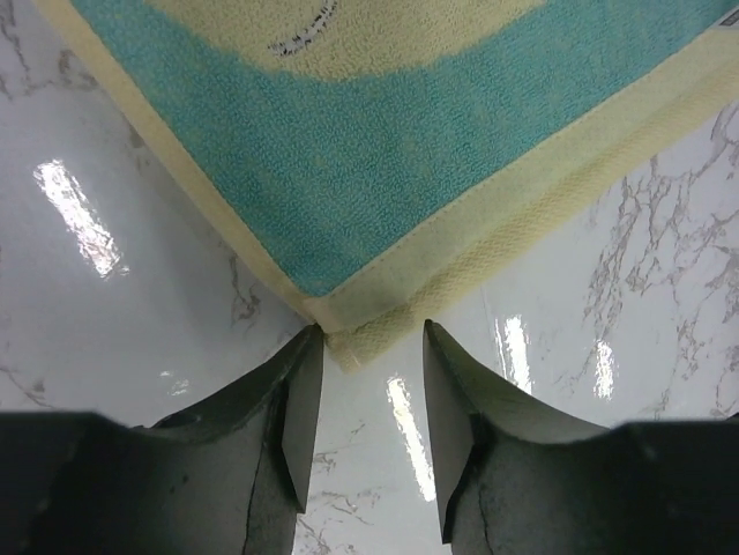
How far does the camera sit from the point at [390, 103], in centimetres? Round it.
I'd estimate 13 cm.
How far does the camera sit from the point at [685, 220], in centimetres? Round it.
I'd estimate 21 cm.
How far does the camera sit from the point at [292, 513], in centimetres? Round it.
I'd estimate 9 cm.
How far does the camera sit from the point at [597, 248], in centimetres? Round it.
I'd estimate 19 cm.
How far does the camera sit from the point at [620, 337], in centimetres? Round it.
I'd estimate 22 cm.
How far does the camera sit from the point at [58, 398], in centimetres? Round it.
I'd estimate 13 cm.
